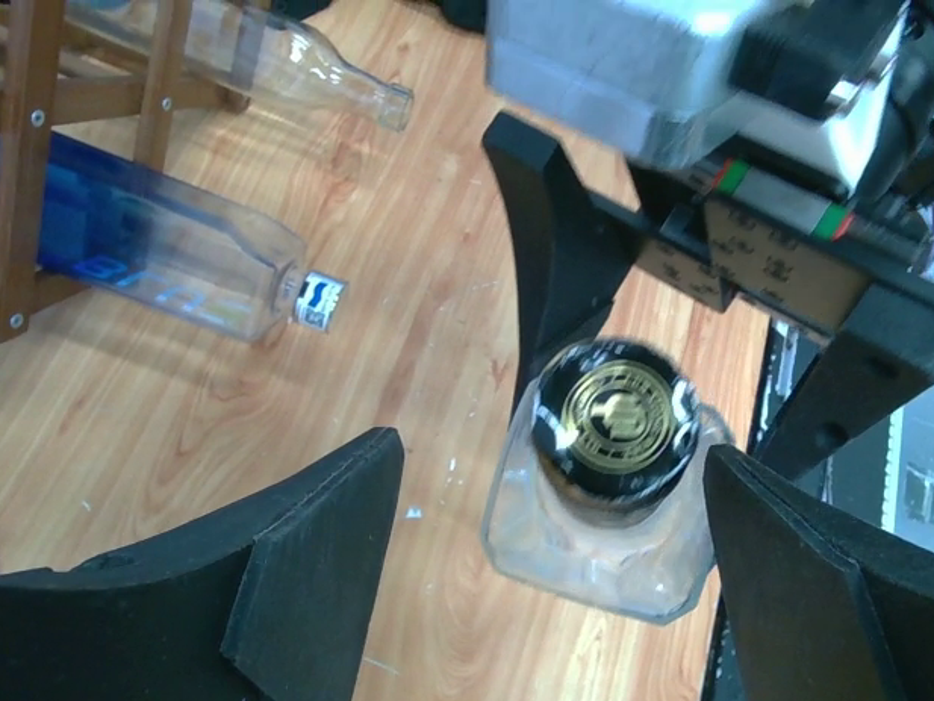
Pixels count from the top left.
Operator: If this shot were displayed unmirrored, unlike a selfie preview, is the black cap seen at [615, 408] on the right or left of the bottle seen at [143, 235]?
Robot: right
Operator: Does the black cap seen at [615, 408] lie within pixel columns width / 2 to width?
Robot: yes
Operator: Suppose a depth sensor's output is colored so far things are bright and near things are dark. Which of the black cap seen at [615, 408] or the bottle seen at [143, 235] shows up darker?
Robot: the black cap
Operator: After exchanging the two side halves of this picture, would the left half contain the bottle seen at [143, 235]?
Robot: no
